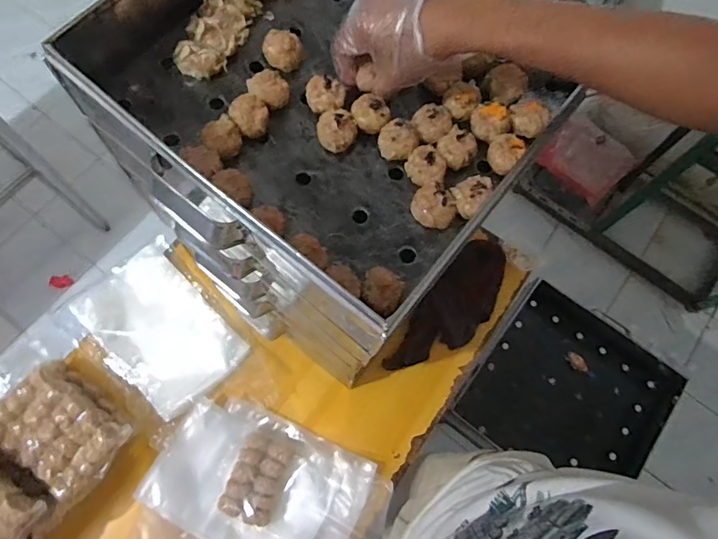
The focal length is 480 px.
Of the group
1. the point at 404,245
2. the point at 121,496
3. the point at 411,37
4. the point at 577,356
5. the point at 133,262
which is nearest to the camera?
the point at 411,37

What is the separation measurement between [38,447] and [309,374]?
418 mm

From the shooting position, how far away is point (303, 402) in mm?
844

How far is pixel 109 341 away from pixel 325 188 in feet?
1.819

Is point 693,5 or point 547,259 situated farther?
point 547,259

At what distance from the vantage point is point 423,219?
47.2 centimetres

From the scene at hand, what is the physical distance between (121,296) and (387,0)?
0.686m

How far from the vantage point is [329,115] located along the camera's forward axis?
49.0 cm

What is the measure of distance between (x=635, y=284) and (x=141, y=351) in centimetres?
168.1

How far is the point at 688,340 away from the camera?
173.1 cm

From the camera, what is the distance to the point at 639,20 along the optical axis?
1.096 feet

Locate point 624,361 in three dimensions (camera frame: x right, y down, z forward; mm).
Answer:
(648, 224, 1188)

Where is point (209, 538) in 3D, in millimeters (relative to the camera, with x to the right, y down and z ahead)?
(-231, 414, 736)

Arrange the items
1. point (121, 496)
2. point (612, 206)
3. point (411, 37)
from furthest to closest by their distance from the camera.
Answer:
point (612, 206) > point (121, 496) > point (411, 37)

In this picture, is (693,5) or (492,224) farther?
(492,224)

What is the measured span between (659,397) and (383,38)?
44.65 inches

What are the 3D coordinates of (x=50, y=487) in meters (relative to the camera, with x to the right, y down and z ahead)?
(-0.441, 0.311, 0.677)

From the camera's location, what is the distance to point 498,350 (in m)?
1.163

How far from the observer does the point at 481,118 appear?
50.4cm

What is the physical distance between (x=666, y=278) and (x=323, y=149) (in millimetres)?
1723

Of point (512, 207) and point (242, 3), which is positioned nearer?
point (242, 3)

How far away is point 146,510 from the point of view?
75.3cm

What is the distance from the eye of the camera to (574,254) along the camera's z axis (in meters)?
1.775
